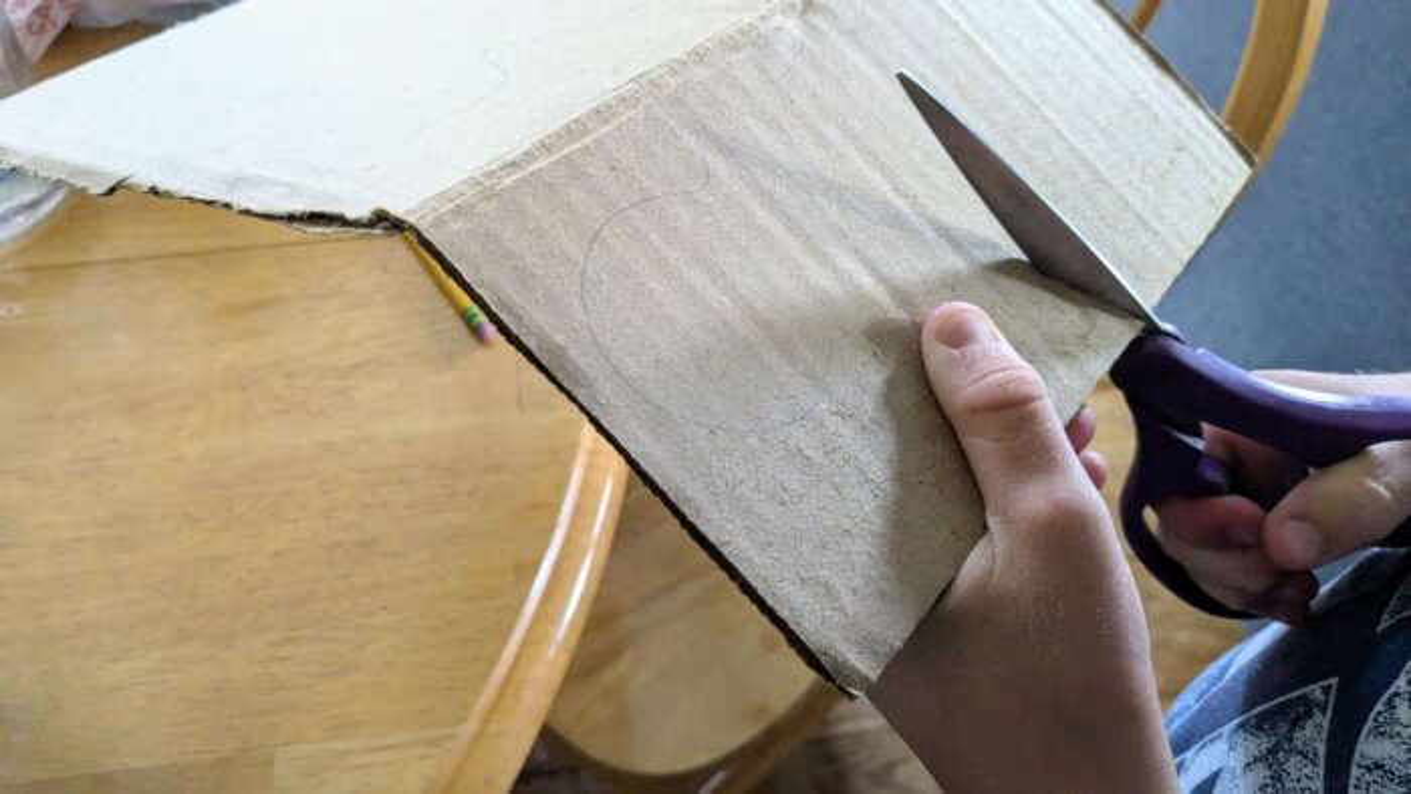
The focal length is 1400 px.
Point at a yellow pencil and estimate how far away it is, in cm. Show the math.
Position in the image: (454, 295)
Endpoints: (406, 236), (490, 339)
Apparent size = √((490 - 406)² + (339 - 236)²) = 133 px
Actual size ≈ 4.5 cm
Distance from the camera = focal length × actual size / apparent size = 1400 × 4.5 / 133 = 47.4 cm
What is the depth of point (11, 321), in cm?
47.4
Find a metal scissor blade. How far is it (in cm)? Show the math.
Position in the image: (1027, 212)
Endpoints: (898, 73), (1153, 327)
Apparent size = √((1153 - 898)² + (327 - 73)²) = 360 px
Actual size ≈ 9.5 cm
Distance from the camera = focal length × actual size / apparent size = 1400 × 9.5 / 360 = 36.9 cm
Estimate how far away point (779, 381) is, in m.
0.322
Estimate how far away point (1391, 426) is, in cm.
38.3
